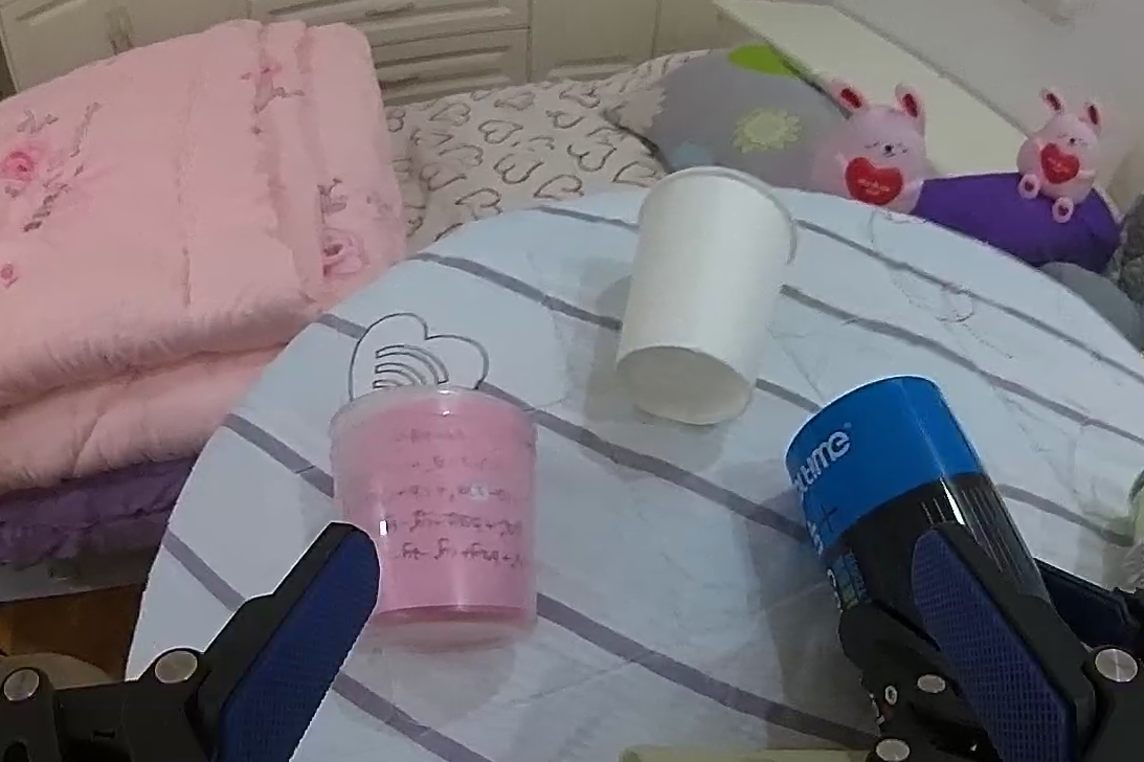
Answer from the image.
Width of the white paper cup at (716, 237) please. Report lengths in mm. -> 57 mm
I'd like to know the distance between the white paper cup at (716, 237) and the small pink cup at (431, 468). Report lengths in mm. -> 139 mm
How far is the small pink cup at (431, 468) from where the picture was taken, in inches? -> 6.6 in
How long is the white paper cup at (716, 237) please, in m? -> 0.104 m
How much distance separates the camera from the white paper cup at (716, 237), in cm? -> 24.7 cm
